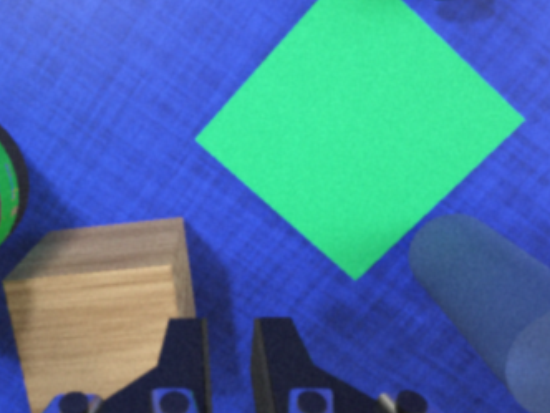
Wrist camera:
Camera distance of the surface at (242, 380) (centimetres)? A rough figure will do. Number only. 27
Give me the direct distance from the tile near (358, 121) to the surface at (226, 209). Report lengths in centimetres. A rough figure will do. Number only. 6
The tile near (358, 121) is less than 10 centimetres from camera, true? no
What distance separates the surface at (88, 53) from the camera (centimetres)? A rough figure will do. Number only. 23
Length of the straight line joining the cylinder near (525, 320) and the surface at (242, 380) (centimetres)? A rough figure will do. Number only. 14
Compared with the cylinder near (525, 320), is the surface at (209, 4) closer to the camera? no
